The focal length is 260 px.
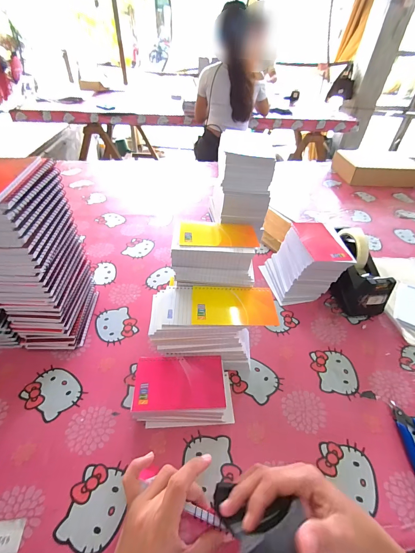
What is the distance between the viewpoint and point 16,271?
0.35 m

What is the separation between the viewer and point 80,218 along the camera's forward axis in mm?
770

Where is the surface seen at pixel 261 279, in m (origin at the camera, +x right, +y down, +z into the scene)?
(0.126, 0.007, 0.620)

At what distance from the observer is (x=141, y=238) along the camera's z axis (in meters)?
0.72

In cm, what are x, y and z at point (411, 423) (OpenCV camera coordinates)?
(30.6, 22.0, 39.6)

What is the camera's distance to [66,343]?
0.46 m

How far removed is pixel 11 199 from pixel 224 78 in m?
1.56

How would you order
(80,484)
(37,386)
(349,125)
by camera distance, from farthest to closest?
(349,125) → (37,386) → (80,484)

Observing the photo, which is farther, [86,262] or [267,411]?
[86,262]

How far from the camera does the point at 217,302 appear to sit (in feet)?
1.37

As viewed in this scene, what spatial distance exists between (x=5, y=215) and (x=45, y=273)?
95 millimetres

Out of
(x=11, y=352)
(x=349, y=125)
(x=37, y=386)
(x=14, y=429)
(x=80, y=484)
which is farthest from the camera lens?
(x=349, y=125)

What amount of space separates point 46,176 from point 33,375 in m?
0.32

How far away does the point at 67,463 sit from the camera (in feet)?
1.14

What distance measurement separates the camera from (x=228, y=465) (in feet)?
1.17

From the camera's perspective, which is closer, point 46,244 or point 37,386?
point 46,244

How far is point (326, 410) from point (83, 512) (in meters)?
0.35

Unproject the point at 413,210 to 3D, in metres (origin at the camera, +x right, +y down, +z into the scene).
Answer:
(0.709, -0.227, 0.910)

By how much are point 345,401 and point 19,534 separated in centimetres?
46.1

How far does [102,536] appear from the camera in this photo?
0.30 meters

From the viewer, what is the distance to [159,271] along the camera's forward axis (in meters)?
0.63

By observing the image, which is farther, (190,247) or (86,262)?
(86,262)

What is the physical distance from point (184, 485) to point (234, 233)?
1.137 ft
